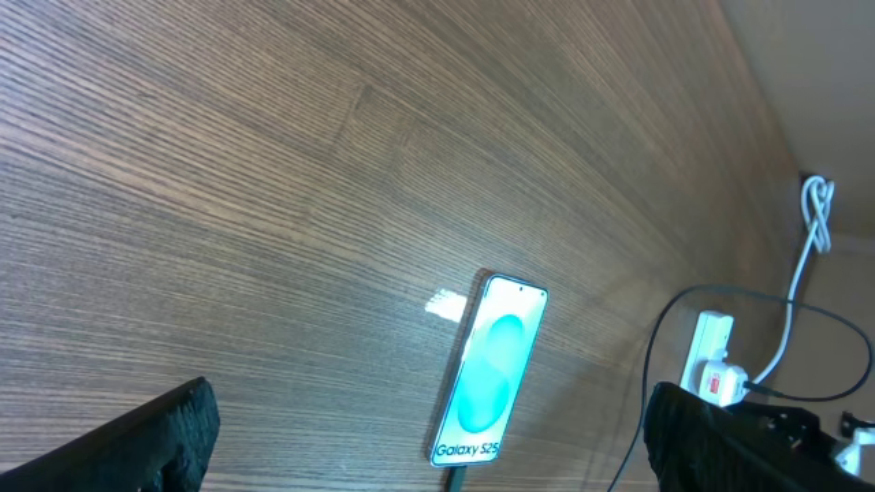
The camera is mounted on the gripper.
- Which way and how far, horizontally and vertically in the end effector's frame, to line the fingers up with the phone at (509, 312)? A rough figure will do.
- 5 cm right, then 12 cm down
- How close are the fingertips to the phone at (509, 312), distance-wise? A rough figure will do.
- 24 cm
